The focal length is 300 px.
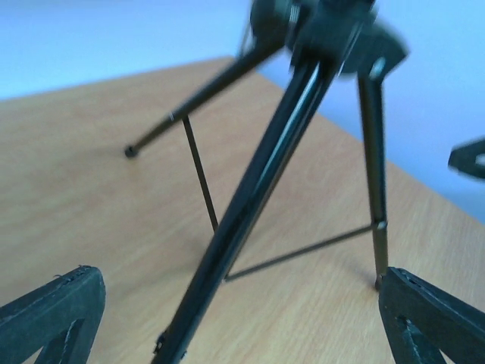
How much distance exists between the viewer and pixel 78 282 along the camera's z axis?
3.22 inches

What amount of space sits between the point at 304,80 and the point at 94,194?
29.9cm

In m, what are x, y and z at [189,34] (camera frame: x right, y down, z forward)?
(-0.101, -0.293, 0.595)

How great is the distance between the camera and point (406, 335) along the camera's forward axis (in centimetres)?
8.2

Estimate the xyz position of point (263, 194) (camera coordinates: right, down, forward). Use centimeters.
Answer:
(1.1, 0.7, 13.9)

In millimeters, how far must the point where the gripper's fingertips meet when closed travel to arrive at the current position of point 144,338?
210

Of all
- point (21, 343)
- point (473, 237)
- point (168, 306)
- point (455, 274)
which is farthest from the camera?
point (473, 237)

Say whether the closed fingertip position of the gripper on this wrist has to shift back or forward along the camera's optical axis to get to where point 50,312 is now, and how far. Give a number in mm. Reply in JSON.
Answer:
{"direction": "back", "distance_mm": 25}

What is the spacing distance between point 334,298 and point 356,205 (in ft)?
0.577

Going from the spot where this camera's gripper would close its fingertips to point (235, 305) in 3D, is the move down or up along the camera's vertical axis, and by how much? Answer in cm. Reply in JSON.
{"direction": "down", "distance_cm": 9.4}

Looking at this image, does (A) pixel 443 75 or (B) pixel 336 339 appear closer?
(B) pixel 336 339

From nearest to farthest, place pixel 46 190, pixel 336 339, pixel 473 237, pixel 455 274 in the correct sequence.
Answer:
pixel 336 339 → pixel 46 190 → pixel 455 274 → pixel 473 237

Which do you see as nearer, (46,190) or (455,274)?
(46,190)

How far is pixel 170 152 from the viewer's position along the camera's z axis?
429 millimetres

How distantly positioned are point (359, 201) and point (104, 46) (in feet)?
1.569

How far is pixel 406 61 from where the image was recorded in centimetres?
54.7

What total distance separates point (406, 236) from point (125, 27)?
1.816ft

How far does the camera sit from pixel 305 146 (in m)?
0.538

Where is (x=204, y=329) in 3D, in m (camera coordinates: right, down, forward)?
(-0.034, 0.140, 0.276)

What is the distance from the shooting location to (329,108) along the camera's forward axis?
66.7cm

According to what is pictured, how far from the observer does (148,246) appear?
318 mm

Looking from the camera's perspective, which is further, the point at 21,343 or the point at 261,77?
the point at 261,77

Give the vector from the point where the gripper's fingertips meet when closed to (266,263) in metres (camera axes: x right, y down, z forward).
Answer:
(0.030, 0.062, 0.245)

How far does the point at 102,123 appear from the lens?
0.432m

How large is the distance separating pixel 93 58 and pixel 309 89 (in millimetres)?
463

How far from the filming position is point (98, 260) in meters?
0.293

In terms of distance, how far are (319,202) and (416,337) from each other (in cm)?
37.0
